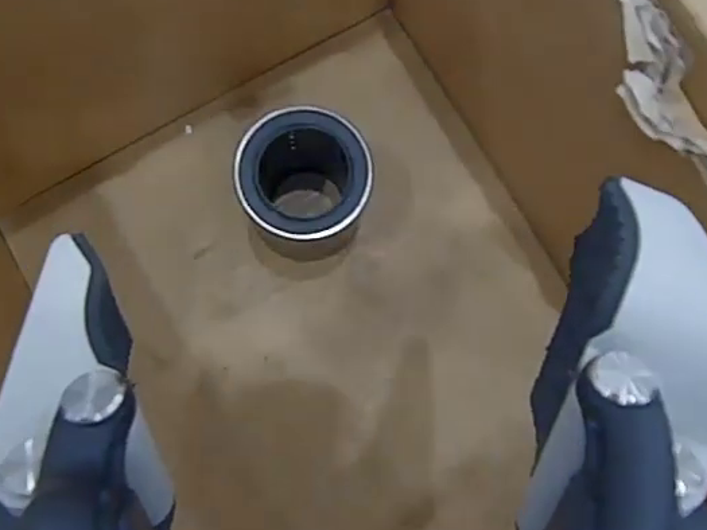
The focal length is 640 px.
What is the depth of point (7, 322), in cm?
25.2
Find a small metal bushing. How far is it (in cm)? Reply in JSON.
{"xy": [300, 167], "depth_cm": 26.6}
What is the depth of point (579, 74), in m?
0.20
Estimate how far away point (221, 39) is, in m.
0.26
